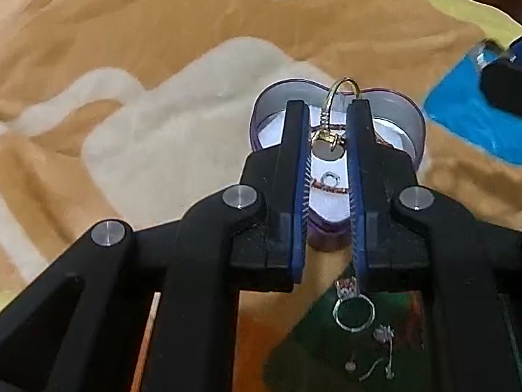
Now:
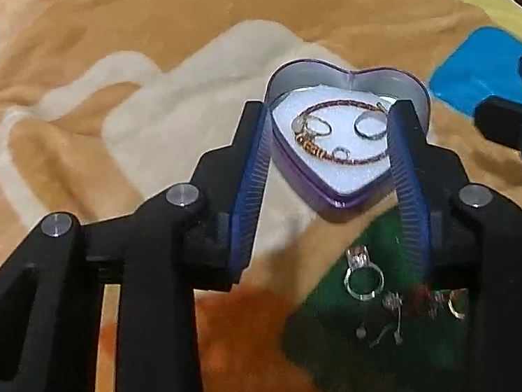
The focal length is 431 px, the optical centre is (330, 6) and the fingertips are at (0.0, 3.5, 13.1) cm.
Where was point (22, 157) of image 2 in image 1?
[0, 173]
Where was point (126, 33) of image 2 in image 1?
[111, 49]
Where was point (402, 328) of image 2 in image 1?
[394, 362]
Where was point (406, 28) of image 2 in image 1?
[399, 46]
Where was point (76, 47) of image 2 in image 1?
[60, 61]
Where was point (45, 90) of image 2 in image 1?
[26, 105]
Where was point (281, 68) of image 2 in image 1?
[268, 88]
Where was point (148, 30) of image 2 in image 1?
[133, 45]
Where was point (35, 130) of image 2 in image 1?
[14, 146]
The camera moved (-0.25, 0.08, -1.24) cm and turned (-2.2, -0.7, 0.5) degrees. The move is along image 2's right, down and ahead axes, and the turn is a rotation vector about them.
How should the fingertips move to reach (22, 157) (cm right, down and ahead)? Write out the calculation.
Same point in image 1: (0, 173)
Lens distortion: too large to triangulate
Depth by eye: about 20.5 cm
Right of the camera: about -19.2 cm
Down from the camera: about 9.4 cm
Offset = (right, down, depth) - fingertips = (-19.2, 9.4, 20.5) - (0.0, 3.5, 13.1) = (-19.2, 5.9, 7.4) cm
Is that point where the fingertips would close? no
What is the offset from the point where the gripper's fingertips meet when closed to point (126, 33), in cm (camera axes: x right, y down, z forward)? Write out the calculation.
Same point in image 1: (111, 49)
Lens distortion: too large to triangulate
Depth by eye: about 28.5 cm
Right of the camera: about -14.7 cm
Down from the camera: about 2.0 cm
Offset = (right, down, depth) - fingertips = (-14.7, 2.0, 28.5) - (0.0, 3.5, 13.1) = (-14.7, -1.5, 15.4) cm
Is that point where the fingertips would close? no
